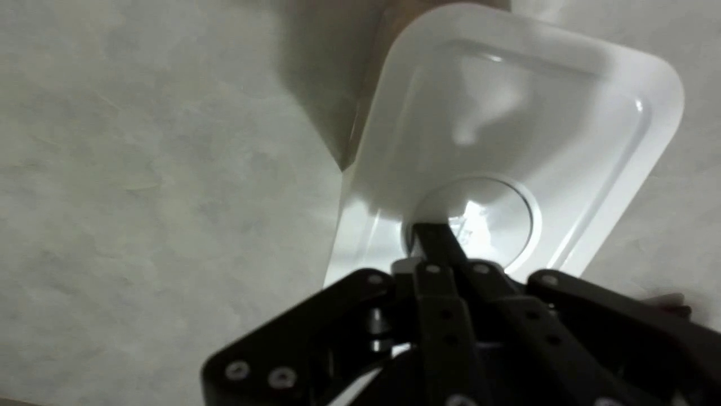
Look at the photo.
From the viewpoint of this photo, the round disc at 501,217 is 0.167 metres away.
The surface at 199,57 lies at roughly 0.291 metres from the camera.
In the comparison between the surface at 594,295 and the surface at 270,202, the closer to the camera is the surface at 594,295.
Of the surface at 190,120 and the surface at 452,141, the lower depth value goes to the surface at 452,141.
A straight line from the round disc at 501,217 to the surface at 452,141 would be 0.040 metres long.
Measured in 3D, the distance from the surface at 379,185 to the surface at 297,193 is 0.196 metres.
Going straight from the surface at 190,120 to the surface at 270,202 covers 0.089 metres.
